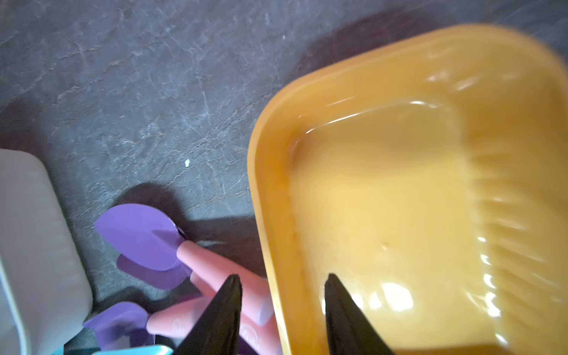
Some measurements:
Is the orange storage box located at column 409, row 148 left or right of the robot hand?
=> right
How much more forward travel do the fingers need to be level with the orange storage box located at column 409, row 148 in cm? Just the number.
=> 9.0
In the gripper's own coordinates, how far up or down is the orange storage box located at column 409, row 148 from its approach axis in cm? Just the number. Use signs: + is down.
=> -3.3
